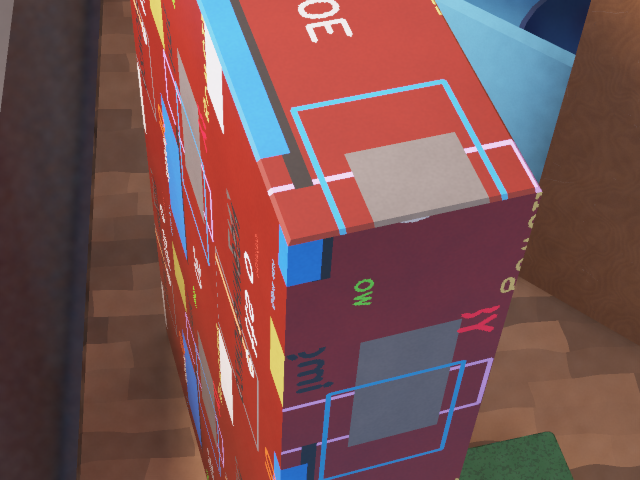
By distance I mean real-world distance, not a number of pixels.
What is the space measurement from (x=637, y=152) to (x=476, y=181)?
276 mm

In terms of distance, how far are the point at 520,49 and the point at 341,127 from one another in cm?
28.9

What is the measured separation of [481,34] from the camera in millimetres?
515

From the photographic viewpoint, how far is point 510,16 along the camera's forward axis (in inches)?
27.41

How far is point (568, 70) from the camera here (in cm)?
49.7

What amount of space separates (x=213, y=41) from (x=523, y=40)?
279 mm

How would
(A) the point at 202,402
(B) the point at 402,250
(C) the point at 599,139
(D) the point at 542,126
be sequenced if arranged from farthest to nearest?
(D) the point at 542,126
(C) the point at 599,139
(A) the point at 202,402
(B) the point at 402,250

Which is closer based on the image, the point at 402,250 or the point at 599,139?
the point at 402,250

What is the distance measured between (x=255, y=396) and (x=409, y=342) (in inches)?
2.41

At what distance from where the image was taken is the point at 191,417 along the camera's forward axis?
521mm

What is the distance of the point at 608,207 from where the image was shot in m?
0.515

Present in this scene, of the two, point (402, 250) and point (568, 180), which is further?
point (568, 180)

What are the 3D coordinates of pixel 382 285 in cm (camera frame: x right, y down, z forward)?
(1.3, 0.9, 23.8)

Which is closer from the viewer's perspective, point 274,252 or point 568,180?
point 274,252

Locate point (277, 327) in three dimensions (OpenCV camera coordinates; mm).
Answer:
(-9, 19, 248)

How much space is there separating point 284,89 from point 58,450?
32.9 centimetres

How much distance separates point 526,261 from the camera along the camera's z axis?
0.574m

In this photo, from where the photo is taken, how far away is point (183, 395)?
21.13 inches

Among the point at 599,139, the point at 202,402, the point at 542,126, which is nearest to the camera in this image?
the point at 202,402

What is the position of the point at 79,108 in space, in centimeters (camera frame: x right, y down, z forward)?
(-13.7, -7.5, 66.0)

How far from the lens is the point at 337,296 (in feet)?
0.774

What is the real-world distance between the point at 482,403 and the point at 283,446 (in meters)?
0.277

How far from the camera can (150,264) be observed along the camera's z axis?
1.916ft
